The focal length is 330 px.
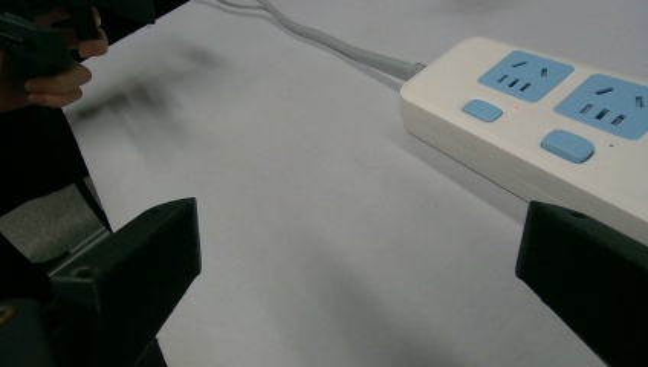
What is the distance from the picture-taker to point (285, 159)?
0.23 meters

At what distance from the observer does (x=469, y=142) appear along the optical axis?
0.17 metres

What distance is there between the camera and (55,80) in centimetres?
29.3

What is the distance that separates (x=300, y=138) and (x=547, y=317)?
174 millimetres

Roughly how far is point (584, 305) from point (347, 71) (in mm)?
238

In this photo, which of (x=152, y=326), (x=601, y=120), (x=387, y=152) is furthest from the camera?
(x=387, y=152)

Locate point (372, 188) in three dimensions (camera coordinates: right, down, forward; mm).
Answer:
(28, 3, 194)

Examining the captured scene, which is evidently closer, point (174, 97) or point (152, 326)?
point (152, 326)

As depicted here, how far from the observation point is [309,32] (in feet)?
1.05

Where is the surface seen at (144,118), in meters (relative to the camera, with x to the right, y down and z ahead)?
(-0.176, -0.064, 0.325)

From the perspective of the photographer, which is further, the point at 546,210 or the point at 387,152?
the point at 387,152

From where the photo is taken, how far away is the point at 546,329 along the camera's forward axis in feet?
0.42

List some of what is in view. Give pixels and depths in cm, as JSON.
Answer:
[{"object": "strip", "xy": [535, 115], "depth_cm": 15.7}]

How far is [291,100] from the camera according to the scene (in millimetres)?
272

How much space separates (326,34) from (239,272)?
22.5cm

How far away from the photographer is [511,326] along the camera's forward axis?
13.2 cm

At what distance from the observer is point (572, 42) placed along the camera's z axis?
21.9cm

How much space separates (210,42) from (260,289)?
1.073ft
